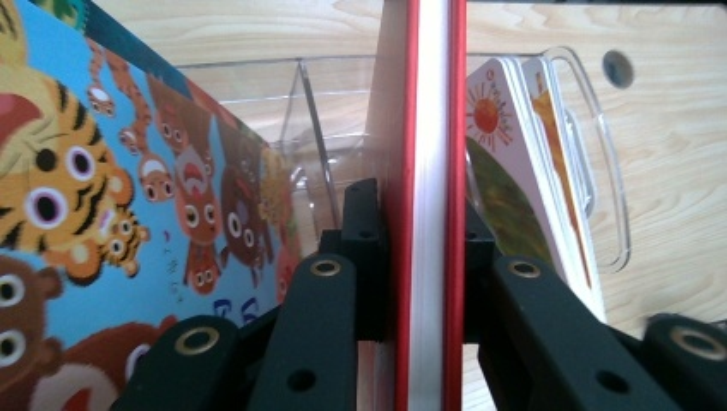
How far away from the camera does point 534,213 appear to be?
0.217m

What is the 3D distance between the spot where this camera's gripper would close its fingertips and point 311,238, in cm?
19.4

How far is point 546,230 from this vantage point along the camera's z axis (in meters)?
0.213

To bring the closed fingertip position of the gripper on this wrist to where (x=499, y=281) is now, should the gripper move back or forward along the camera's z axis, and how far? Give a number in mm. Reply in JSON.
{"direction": "back", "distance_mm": 40}

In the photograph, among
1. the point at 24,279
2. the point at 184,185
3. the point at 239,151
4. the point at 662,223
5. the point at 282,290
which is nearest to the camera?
the point at 24,279

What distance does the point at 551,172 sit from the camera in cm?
21.4

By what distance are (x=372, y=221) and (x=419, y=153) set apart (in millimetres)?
22

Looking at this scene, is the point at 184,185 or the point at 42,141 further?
the point at 184,185

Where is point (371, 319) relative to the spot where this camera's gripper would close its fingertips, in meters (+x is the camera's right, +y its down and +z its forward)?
(-0.008, 0.024, -0.027)

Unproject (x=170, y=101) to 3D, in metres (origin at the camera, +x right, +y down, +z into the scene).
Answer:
(-0.071, -0.038, 0.136)

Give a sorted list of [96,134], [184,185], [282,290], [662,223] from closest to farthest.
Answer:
[96,134] < [184,185] < [282,290] < [662,223]

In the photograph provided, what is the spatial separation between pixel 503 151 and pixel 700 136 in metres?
0.422

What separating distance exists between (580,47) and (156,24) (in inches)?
17.40

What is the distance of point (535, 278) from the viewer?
72 millimetres

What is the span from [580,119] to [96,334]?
252 mm

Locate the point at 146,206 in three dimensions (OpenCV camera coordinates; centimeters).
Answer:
(-6.5, 0.0, 11.0)

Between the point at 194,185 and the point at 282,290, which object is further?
the point at 282,290

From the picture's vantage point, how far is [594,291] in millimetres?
213

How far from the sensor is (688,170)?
0.452 m

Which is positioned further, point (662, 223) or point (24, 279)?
point (662, 223)

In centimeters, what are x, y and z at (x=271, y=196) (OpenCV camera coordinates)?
(-5.9, -0.6, 23.8)

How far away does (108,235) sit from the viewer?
9.3cm

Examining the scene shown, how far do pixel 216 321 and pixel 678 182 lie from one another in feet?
1.824

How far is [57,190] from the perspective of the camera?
0.081m

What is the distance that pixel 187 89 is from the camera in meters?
0.157

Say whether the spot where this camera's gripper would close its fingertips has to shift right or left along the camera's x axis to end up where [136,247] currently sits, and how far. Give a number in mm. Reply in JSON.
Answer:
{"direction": "left", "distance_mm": 73}
